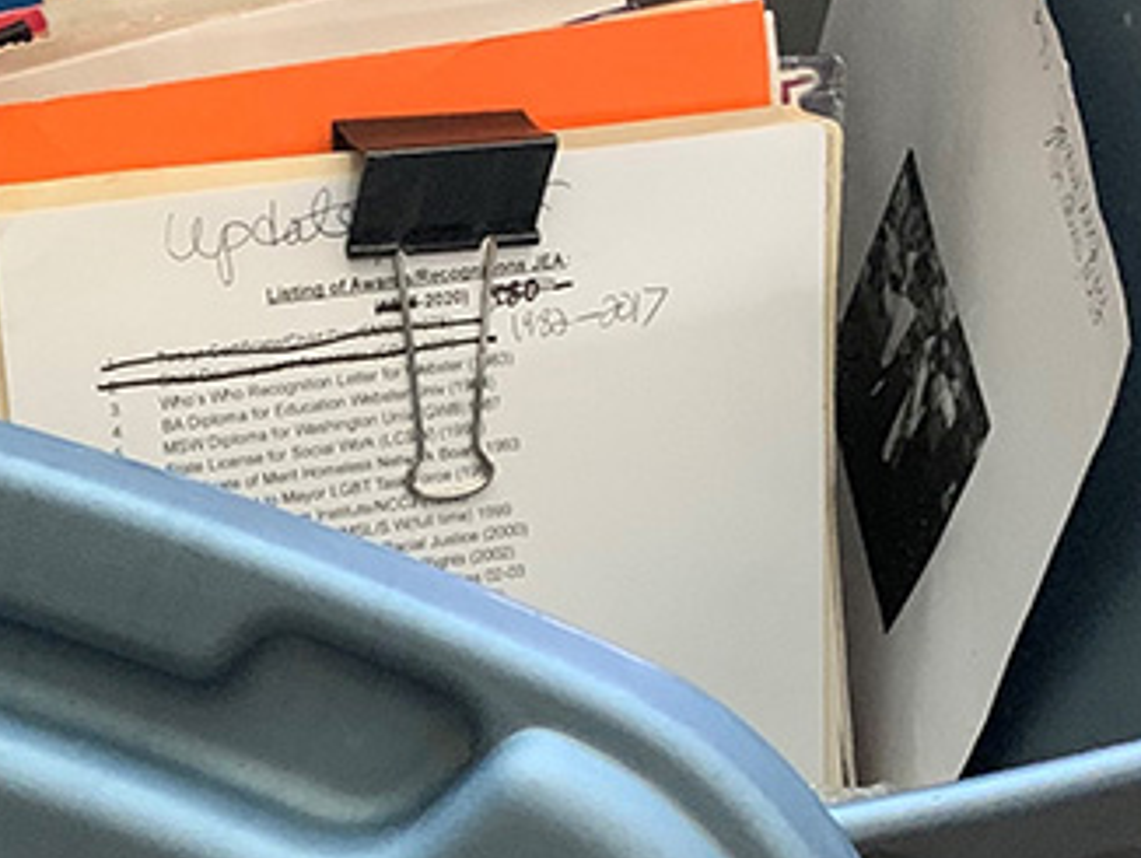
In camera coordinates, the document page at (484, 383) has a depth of 1.136 m.
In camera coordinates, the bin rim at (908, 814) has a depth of 0.957 m.
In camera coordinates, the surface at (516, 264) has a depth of 1.125 m.
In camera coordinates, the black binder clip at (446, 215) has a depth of 1.116 m.
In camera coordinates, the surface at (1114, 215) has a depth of 1.155 m.
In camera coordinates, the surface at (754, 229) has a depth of 1.131 m.
